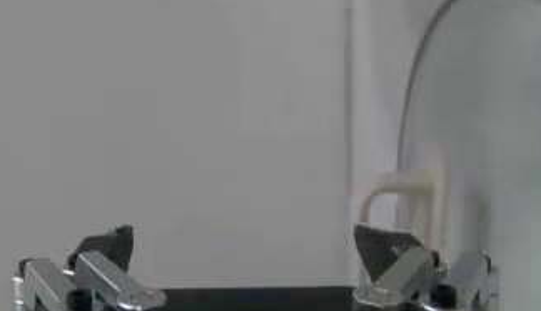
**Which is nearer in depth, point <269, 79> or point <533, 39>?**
point <533, 39>

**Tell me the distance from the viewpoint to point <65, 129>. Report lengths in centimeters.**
65.5

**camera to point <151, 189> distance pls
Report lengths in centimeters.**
67.5

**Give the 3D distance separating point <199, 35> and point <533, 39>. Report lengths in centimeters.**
44.1

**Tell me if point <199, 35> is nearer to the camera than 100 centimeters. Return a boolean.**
true

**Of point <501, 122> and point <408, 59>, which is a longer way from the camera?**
point <408, 59>

